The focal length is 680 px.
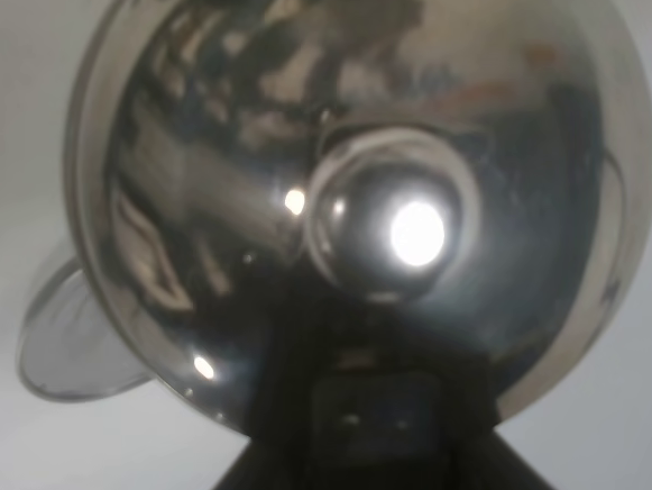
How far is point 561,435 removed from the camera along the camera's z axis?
1.415 ft

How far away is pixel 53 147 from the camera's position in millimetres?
226

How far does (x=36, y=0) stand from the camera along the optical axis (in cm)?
18.8

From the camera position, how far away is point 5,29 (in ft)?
0.616

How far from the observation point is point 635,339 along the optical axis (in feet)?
1.300

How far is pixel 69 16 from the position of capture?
7.76 inches

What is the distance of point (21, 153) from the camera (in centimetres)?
22.1

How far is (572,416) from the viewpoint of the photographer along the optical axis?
42.3 centimetres

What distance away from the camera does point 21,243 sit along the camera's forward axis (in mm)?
244
